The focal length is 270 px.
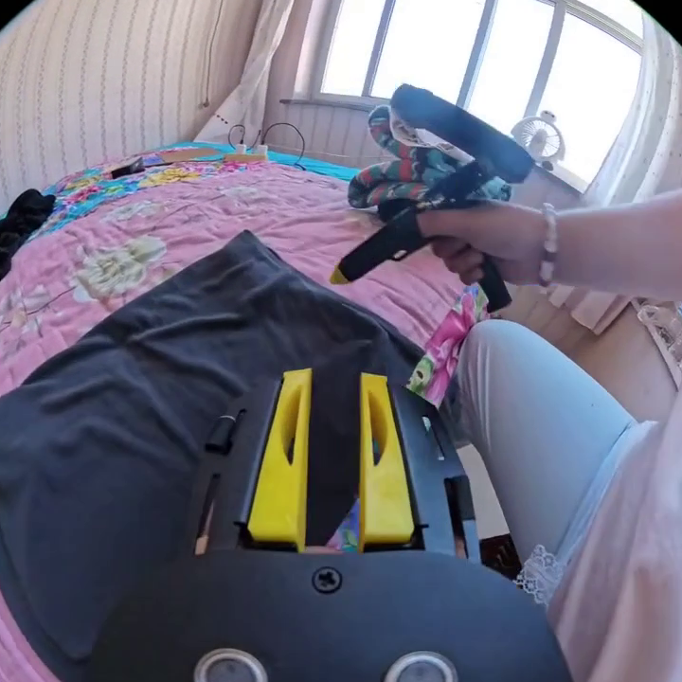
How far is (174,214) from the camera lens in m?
0.510

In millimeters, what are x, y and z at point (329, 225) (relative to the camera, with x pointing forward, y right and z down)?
(555, -25, -251)

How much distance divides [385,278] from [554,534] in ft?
1.391

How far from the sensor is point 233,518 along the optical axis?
0.183 ft

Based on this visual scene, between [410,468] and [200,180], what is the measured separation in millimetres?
1026

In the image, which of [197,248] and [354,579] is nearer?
[354,579]

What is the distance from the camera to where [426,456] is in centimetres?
7.8

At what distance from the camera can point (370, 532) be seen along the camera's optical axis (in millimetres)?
56

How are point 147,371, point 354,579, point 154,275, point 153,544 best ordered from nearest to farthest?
1. point 354,579
2. point 153,544
3. point 147,371
4. point 154,275

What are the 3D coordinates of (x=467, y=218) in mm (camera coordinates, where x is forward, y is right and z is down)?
(182, 96, -96)

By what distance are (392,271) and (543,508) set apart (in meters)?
0.419

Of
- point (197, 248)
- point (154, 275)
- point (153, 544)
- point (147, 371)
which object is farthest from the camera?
point (197, 248)

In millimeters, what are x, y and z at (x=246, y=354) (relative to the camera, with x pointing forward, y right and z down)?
(262, -96, 13)

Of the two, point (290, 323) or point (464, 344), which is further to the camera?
point (464, 344)

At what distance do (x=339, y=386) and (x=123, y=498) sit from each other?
22.0 cm

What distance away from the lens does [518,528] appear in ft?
0.745

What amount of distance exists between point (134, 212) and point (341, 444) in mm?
718

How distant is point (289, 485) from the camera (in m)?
0.067

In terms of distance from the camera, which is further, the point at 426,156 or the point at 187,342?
the point at 426,156

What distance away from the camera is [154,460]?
6.63 inches

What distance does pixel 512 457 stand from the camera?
0.282 meters

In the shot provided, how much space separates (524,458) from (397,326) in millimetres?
244

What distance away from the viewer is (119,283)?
33.2 centimetres
